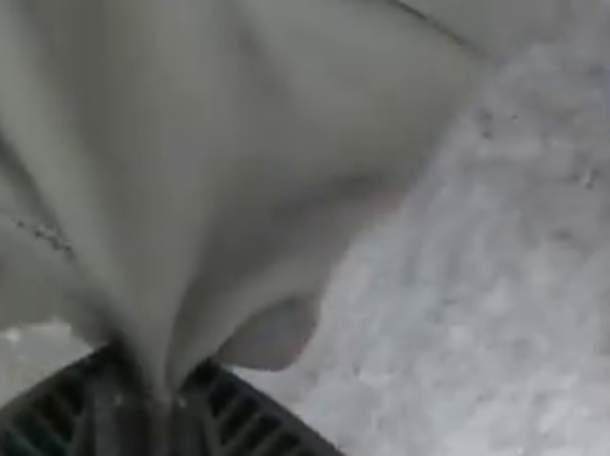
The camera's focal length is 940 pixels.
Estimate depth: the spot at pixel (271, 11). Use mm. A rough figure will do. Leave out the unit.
193
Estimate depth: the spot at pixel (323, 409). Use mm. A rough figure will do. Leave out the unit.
242
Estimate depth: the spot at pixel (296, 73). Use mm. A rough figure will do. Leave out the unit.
195
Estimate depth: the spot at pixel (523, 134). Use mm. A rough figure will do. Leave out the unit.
236
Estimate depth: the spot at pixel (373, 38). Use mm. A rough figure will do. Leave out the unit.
202
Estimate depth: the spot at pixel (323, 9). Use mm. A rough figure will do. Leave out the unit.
197
